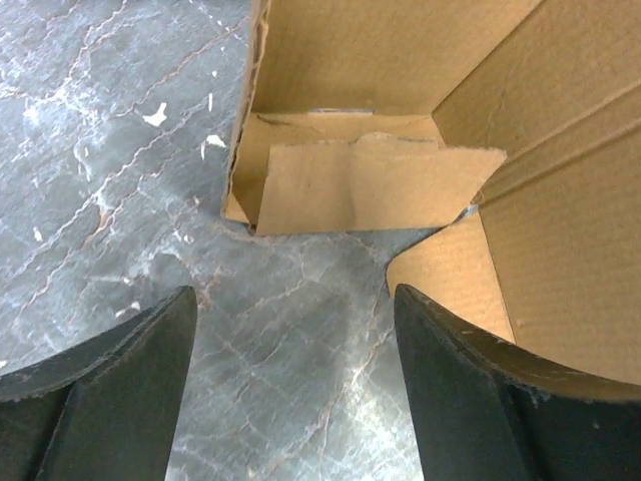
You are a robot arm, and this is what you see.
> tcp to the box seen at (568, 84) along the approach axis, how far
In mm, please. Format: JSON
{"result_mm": 48}
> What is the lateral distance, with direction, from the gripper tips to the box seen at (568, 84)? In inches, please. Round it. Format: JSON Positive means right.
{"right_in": 4}
